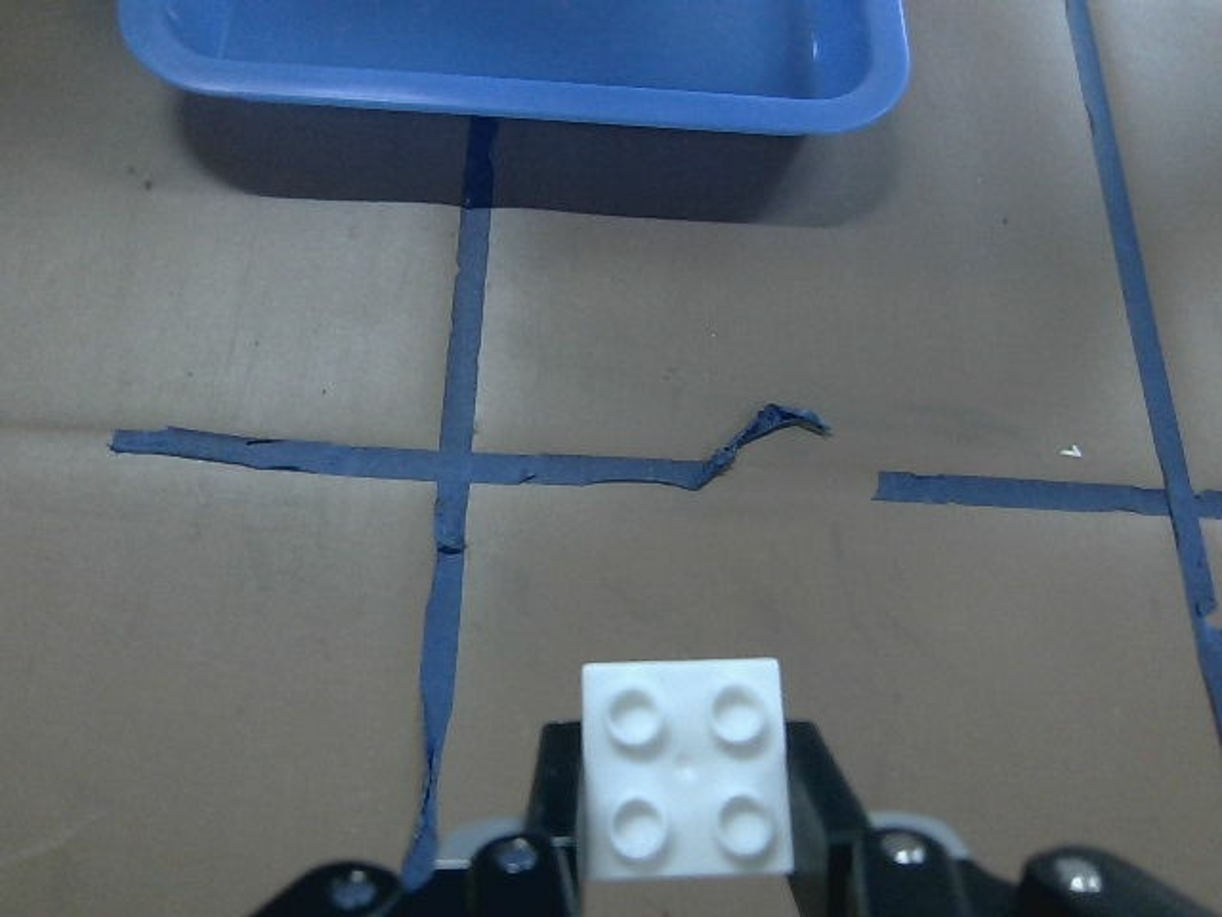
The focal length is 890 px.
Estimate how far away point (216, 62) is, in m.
0.278
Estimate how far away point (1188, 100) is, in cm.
36.0
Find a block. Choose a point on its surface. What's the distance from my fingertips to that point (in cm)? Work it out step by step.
Where the fingertips would meet: pixel (680, 778), depth ≈ 16.0 cm
Block: pixel (684, 774), depth ≈ 13.9 cm
Forward = object depth − fingertip depth = 13.9 − 16.0 = -2.1 cm
Right of the fingertips ≈ -0.1 cm
Down from the fingertips ≈ -0.8 cm
Total distance = √(forward² + right² + down²) = √((-2.1)² + (-0.1)² + (-0.8)²) = 2.2 cm
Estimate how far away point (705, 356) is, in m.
0.297
